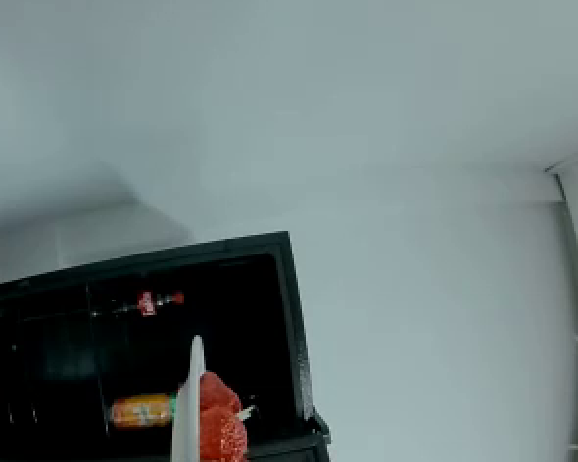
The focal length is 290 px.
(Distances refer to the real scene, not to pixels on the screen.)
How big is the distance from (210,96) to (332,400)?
2.794 feet

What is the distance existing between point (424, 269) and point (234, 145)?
2.318 feet

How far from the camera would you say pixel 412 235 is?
1.03 meters

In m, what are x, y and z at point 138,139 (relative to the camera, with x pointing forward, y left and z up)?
(0.629, 0.326, 0.226)

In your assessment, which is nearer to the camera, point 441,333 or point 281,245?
point 281,245

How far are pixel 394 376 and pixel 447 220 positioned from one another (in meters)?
0.56

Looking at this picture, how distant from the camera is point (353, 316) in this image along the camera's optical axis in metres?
0.90

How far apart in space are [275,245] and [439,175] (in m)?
0.87

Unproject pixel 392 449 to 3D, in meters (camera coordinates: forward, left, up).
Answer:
(0.811, -0.381, -0.653)

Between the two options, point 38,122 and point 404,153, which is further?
point 404,153

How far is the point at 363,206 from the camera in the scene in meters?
1.01

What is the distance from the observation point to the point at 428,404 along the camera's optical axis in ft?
2.90

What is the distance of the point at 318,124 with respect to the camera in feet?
2.52

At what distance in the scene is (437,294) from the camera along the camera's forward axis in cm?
99.5

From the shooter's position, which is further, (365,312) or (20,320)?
(365,312)

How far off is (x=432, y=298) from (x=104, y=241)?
3.482 feet

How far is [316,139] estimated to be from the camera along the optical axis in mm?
819

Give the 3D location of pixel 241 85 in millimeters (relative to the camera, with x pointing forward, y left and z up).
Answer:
(600, 79, 297)

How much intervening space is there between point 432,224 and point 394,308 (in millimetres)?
324

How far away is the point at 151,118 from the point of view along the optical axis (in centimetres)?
59.3

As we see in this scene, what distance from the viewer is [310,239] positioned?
936mm
